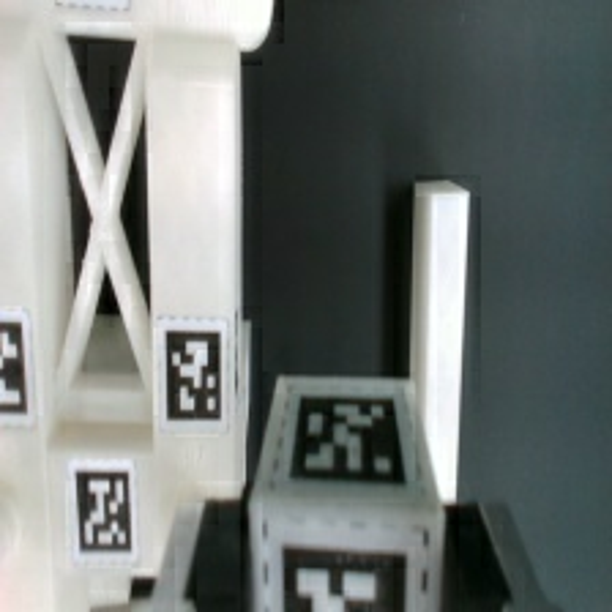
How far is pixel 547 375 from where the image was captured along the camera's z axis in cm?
28.5

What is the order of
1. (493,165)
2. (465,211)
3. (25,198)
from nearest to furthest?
1. (25,198)
2. (465,211)
3. (493,165)

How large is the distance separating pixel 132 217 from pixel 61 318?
0.083 metres

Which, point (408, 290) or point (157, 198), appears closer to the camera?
point (157, 198)

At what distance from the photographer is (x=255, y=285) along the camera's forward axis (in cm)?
26.0

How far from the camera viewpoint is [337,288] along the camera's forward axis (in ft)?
0.869

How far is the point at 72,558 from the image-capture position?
6.61 inches

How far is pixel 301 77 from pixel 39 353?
15.3 cm

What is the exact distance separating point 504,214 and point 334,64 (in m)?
0.117

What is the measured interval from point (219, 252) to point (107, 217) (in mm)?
44

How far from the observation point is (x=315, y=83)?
0.811 feet

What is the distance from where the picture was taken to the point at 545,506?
29.9cm

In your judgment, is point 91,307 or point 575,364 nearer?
point 91,307

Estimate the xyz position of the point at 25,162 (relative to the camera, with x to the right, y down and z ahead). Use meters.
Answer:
(-0.098, -0.027, 0.149)

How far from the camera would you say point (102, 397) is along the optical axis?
0.551 feet

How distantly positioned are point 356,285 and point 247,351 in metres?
0.071

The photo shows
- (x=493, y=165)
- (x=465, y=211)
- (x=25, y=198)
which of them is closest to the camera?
(x=25, y=198)

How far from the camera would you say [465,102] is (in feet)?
0.839

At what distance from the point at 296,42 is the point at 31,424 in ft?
0.545

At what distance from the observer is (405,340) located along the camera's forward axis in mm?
273

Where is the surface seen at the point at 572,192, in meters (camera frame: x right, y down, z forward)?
(0.163, -0.038, 0.269)

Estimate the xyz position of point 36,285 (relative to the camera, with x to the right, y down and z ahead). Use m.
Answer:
(-0.098, -0.003, 0.155)

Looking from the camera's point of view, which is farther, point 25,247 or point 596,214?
point 596,214
